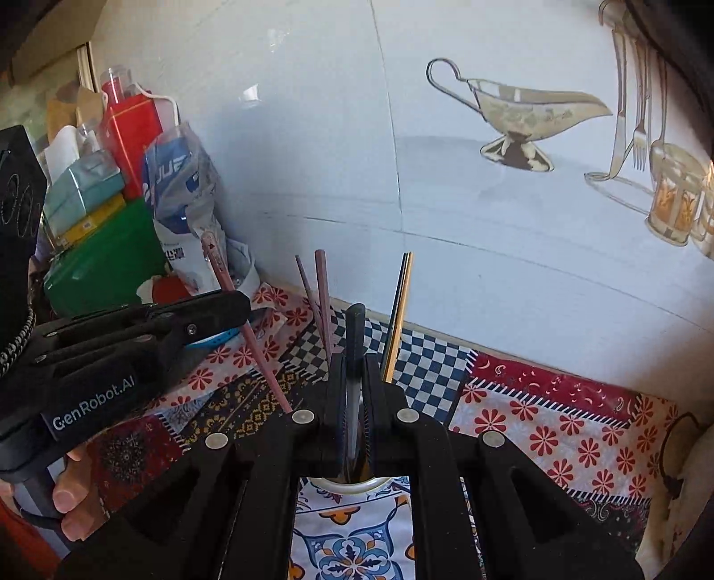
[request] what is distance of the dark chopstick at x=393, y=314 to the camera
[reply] That's 7.6 in.
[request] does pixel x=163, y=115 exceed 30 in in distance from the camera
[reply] nope
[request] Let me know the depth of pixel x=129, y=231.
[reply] Roughly 13.6 in from the viewpoint.
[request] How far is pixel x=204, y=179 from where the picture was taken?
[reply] Pixel x=204, y=179 sits about 11.4 in away.
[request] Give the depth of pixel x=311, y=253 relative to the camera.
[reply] I'd estimate 14.0 in.
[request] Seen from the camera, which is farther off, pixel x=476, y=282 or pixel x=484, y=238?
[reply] Pixel x=476, y=282, I'd say.
